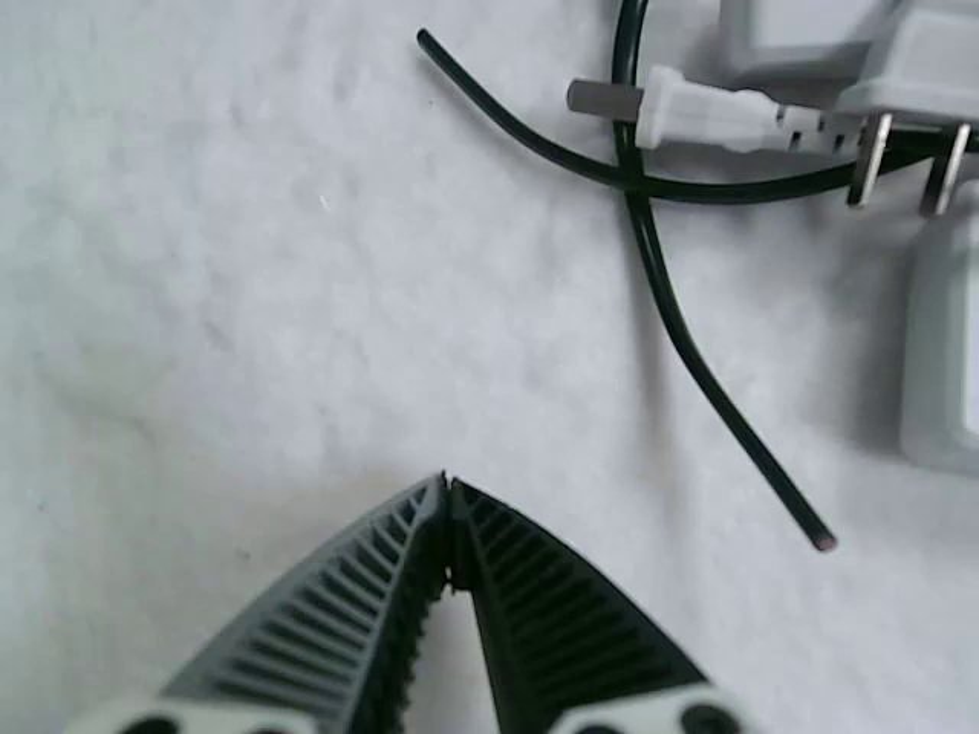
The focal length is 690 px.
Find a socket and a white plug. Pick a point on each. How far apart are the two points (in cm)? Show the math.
Socket: pixel (941, 352), depth ≈ 12.1 cm
White plug: pixel (712, 115), depth ≈ 12.6 cm
Offset across the image ≈ 5.8 cm
Depth offset = 12.6 - 12.1 = 0.5 cm
Straight-line distance = √(offset across the image² + depth offset²) = √(5.8² + 0.5²) = 5.8 cm
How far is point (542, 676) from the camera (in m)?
0.084
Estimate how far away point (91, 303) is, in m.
0.163
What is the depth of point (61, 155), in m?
0.171
